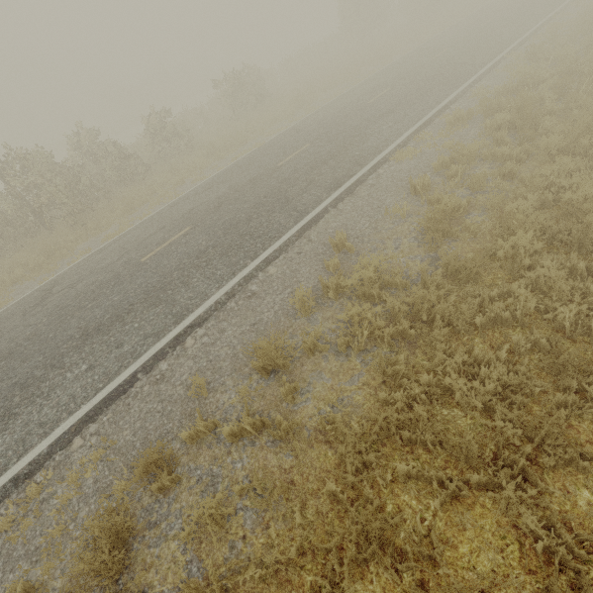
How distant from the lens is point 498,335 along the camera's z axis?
448cm

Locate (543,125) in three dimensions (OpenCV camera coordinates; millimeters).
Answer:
(6076, -4217, 7950)

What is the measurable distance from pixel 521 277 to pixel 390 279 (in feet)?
6.32

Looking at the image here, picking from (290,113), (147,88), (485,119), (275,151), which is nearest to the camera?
(485,119)

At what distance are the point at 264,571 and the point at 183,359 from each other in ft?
11.9

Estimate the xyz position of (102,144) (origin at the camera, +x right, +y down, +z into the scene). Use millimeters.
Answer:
(-10741, -8425, 17479)

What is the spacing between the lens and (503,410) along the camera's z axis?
11.6 feet

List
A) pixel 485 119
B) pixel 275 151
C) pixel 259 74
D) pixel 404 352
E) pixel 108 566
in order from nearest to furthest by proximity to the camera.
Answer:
pixel 108 566 → pixel 404 352 → pixel 485 119 → pixel 275 151 → pixel 259 74

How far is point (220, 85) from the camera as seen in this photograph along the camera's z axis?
21.0 m

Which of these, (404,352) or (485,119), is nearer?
(404,352)

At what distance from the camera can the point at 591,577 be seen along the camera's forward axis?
8.59ft

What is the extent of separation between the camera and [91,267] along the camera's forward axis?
9.84 m

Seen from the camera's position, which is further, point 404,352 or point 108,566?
point 404,352

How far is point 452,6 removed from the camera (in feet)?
94.3

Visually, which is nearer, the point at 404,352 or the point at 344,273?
the point at 404,352

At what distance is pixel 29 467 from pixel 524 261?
821 centimetres

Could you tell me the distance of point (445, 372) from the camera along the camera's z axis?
415cm

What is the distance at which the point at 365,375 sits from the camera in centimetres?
450

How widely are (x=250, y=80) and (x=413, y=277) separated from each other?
24038mm

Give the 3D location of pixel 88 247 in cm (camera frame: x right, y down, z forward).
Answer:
(-778, -184, 1176)

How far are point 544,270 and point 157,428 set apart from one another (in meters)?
6.31

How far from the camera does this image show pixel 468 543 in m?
2.99

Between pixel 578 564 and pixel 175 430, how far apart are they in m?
4.66
